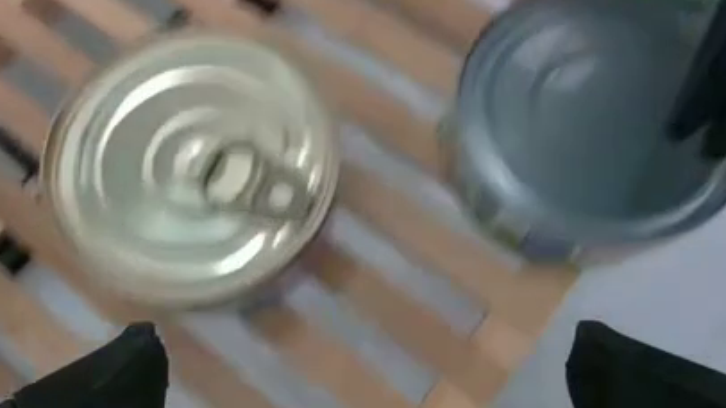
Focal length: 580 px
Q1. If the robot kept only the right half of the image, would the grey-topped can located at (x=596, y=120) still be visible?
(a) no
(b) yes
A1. (b)

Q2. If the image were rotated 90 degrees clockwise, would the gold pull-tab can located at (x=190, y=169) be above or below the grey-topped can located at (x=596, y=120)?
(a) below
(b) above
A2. (b)

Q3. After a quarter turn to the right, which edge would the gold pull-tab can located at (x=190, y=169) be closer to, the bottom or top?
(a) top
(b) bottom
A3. (a)

